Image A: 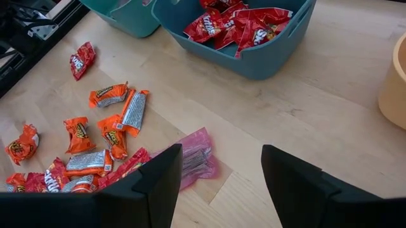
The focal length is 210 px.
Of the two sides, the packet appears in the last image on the left.
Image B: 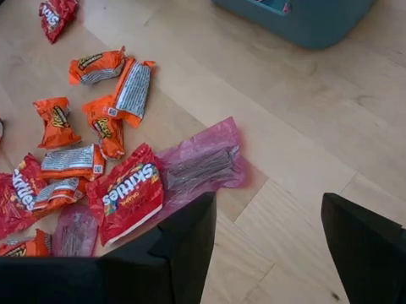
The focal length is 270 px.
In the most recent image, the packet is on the left.
